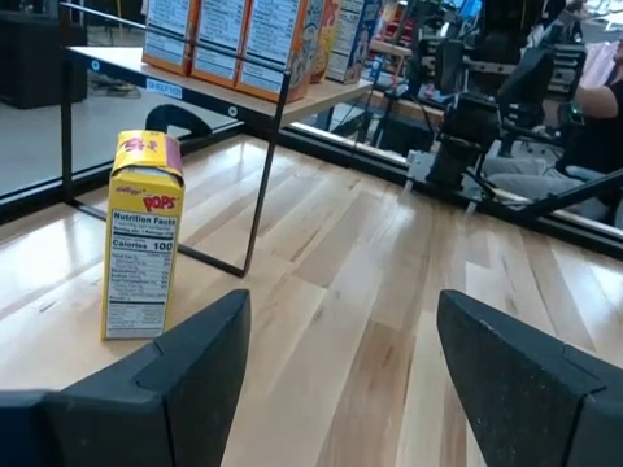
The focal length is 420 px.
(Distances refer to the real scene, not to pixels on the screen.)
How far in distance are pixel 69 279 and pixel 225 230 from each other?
0.162m

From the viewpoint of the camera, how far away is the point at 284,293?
376mm

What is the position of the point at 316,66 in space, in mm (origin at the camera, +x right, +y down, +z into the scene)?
(5, -191, 483)

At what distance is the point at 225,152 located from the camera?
2.168ft

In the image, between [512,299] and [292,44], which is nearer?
[292,44]

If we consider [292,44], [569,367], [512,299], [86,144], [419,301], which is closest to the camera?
[569,367]

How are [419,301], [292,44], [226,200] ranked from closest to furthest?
[292,44]
[419,301]
[226,200]

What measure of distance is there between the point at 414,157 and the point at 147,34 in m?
0.555

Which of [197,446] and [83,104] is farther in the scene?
[83,104]

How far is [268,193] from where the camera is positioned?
560 mm

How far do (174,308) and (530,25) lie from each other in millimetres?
472

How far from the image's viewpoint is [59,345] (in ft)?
0.883

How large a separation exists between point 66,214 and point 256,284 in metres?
0.199

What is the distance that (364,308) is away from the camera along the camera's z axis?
1.266 feet

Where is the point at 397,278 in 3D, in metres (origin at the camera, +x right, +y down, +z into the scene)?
(0.092, 0.048, 0.448)

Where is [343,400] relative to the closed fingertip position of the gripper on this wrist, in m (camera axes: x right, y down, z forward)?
(0.012, 0.094, 0.176)

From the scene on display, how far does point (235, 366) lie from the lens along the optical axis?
9.0cm

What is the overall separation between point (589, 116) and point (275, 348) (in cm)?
177.8

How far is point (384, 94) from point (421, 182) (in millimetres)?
1112

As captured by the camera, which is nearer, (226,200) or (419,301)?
(419,301)

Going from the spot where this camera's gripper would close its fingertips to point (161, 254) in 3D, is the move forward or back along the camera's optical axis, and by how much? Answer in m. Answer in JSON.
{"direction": "forward", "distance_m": 0.148}

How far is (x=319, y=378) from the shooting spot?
0.298 meters

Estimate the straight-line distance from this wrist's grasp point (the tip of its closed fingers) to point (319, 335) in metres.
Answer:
0.238

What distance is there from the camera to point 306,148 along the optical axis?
29.88 inches

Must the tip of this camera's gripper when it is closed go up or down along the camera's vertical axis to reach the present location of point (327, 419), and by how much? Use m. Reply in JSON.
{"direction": "down", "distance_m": 0.100}

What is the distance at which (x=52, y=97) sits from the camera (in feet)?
10.306

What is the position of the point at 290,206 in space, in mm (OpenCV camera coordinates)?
(-28, -34, 542)
